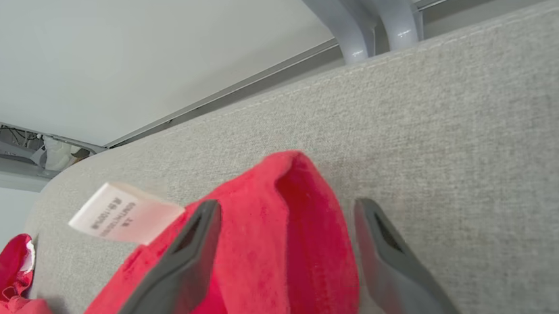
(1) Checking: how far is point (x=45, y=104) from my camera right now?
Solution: 76.0 cm
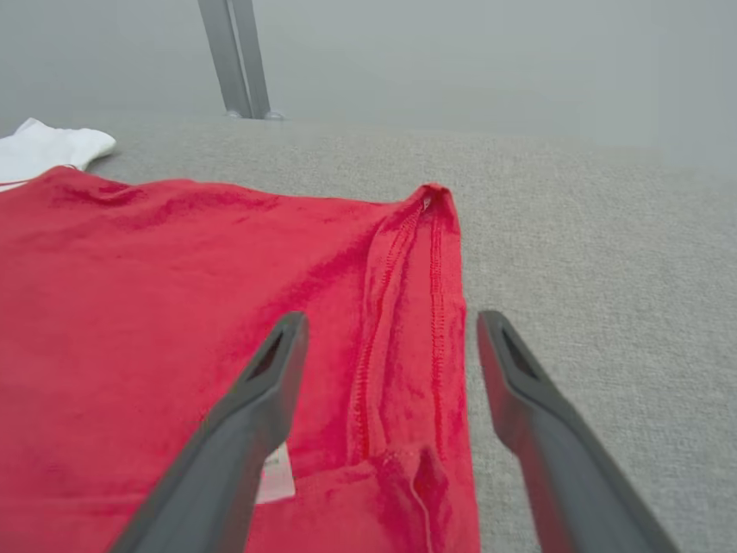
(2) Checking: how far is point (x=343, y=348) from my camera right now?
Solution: 20.1 cm
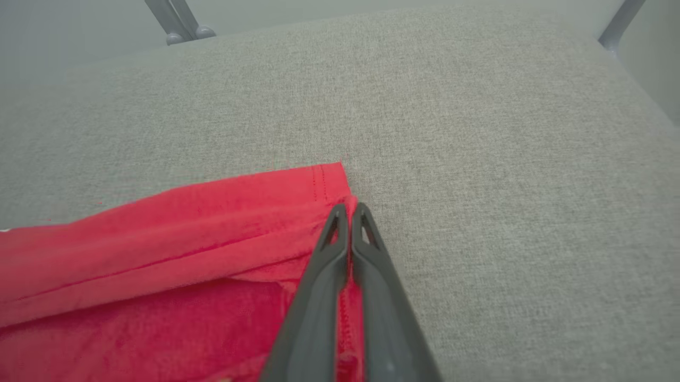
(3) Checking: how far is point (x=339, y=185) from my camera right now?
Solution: 14.8 cm
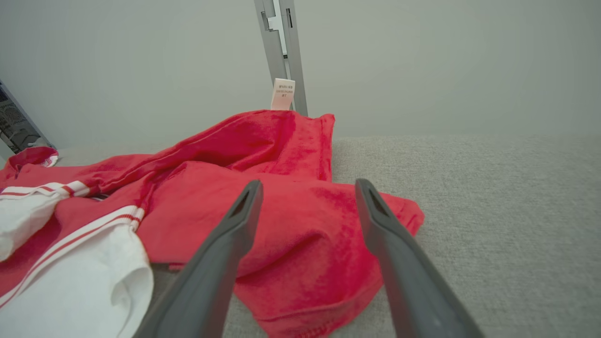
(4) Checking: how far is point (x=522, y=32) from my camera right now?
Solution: 40.6 cm
